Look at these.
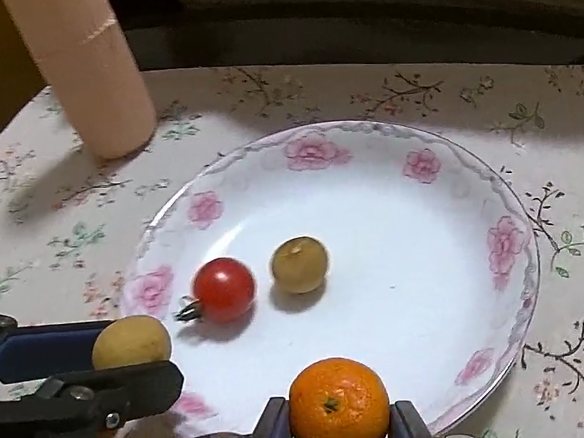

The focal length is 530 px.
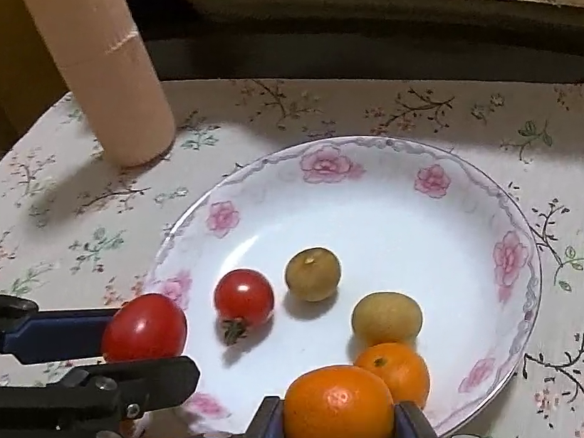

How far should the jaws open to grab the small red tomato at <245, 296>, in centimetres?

3 cm

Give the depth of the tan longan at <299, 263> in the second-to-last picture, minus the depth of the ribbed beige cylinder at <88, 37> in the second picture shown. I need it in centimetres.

-4 cm

